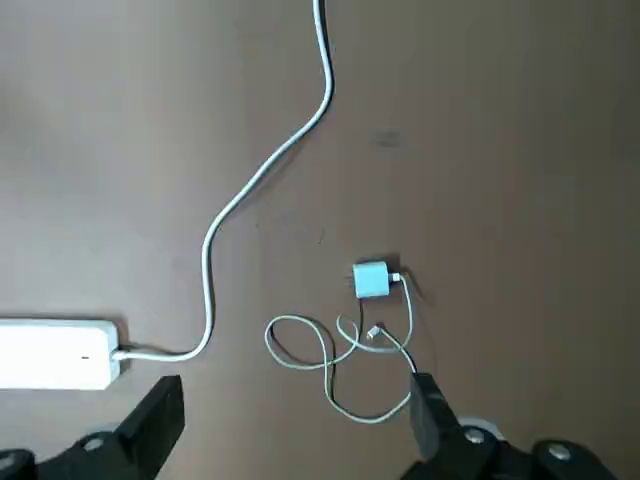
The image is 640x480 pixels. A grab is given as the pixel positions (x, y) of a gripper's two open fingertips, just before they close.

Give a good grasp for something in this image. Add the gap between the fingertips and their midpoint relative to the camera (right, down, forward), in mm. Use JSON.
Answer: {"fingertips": [[345, 279], [393, 274]], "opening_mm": 63, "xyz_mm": [64, 47, 511]}

